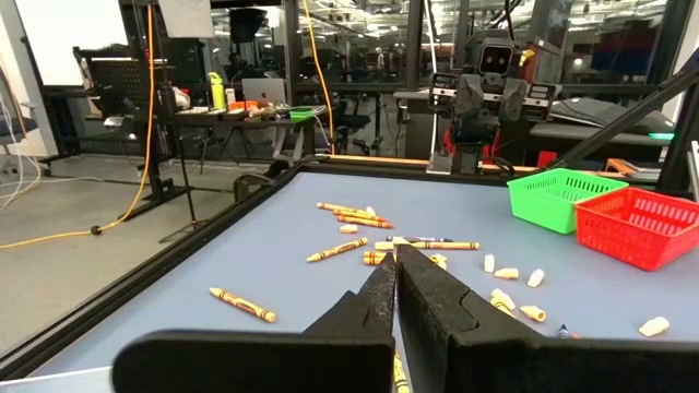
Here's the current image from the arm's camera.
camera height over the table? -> around 24.0 centimeters
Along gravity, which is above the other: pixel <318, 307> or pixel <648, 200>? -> pixel <648, 200>
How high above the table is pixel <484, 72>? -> around 22.1 centimeters
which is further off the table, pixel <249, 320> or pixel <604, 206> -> pixel <604, 206>
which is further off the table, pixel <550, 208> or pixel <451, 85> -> pixel <451, 85>
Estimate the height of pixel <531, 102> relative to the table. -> around 17.9 centimeters
